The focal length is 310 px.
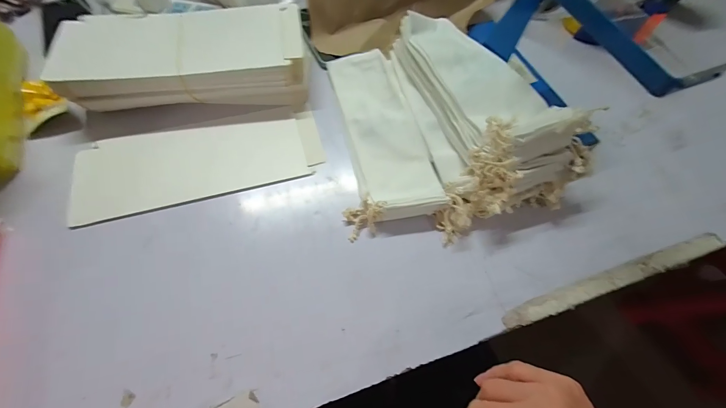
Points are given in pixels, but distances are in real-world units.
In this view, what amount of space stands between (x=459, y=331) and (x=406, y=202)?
0.161 metres

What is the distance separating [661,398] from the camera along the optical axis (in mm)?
1091

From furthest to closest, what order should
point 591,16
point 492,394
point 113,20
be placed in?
1. point 113,20
2. point 591,16
3. point 492,394

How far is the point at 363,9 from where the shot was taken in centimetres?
53.7

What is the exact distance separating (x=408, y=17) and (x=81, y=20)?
0.484 metres

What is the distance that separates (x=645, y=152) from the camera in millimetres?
459

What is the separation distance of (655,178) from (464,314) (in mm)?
388

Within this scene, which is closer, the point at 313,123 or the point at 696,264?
the point at 313,123

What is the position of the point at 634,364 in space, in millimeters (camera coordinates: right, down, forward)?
(1012, 598, 1144)

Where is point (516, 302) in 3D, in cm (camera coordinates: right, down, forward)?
(18.2, 11.7, 36.4)

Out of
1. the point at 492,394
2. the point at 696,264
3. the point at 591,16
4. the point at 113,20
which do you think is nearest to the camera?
the point at 492,394

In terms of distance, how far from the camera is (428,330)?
1.153 ft

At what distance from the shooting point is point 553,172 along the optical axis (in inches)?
15.66

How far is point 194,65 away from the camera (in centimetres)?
43.7

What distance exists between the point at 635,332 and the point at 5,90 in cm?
178.4

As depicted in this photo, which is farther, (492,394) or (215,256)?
(215,256)

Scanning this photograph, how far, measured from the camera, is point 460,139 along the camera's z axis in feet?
1.369

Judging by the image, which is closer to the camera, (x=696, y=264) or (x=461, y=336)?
(x=461, y=336)

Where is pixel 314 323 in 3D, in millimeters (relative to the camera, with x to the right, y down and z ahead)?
(-57, 138, 356)

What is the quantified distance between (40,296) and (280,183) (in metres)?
0.293

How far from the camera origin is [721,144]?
26.92 inches

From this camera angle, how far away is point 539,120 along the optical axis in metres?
0.364

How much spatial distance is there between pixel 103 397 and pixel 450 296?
0.379 metres
